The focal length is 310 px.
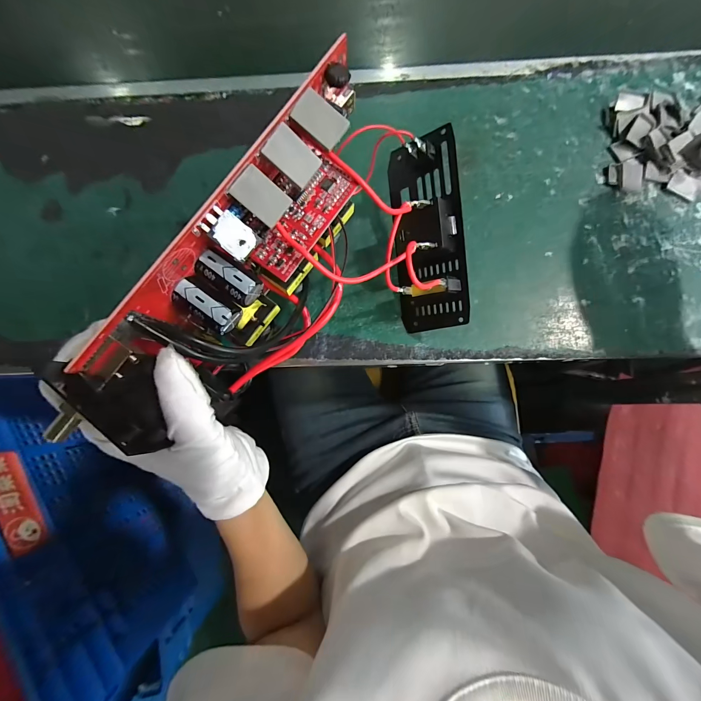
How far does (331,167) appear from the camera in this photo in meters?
0.166

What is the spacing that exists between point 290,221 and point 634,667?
26.4 cm

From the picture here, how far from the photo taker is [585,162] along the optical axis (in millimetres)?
268

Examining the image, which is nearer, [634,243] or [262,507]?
[262,507]

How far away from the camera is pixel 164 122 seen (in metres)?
0.271

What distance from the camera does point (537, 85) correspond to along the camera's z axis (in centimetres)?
27.7

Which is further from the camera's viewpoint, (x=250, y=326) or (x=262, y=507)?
(x=262, y=507)

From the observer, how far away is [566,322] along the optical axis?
0.251 metres

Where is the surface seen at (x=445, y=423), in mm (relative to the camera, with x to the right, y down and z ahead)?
(120, 92, 388)

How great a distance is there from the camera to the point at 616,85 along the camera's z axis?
272mm

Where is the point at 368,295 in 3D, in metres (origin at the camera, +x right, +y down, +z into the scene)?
(0.015, -0.047, 0.261)

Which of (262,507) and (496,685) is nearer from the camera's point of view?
(496,685)

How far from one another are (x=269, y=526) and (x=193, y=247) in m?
0.209

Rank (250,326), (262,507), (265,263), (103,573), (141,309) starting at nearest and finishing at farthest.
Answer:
(141,309) → (265,263) → (250,326) → (262,507) → (103,573)

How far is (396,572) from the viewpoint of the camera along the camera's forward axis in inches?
9.42

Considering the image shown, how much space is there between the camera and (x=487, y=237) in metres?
0.262

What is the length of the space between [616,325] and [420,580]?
0.250 metres

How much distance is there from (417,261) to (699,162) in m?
0.202

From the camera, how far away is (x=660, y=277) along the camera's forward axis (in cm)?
25.3

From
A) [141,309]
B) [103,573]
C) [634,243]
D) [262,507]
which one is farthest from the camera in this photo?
[103,573]

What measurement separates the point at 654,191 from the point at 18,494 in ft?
2.565

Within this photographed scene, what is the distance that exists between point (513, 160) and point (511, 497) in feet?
1.009

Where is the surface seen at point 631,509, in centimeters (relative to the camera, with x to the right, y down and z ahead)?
(57.0, 32.2, 62.1)
